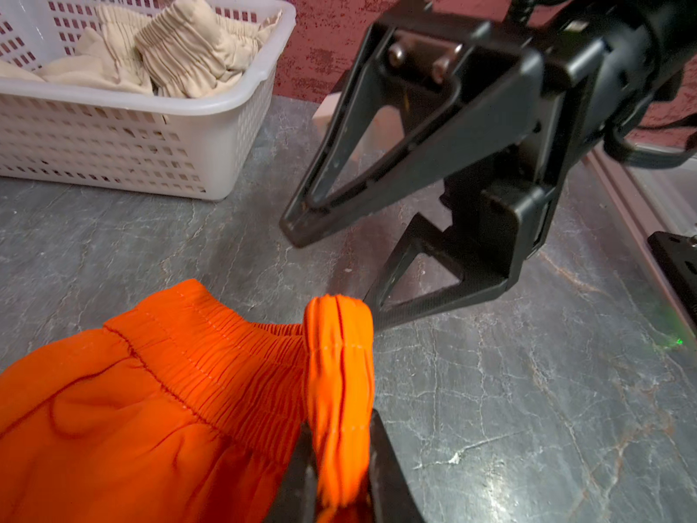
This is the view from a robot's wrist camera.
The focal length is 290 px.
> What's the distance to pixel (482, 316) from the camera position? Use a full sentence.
Measured from the camera, pixel (482, 316) is 9.2 in away.
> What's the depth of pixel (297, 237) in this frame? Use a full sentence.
The camera sees pixel (297, 237) at a depth of 3.7 in.
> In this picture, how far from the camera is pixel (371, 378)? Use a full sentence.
The depth at pixel (371, 378) is 3.2 in.
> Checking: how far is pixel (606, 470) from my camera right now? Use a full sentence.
From the lens, pixel (606, 470) is about 7.0 in away.
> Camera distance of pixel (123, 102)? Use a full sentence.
Along the camera's viewing axis, pixel (123, 102) is 6.7 in out.
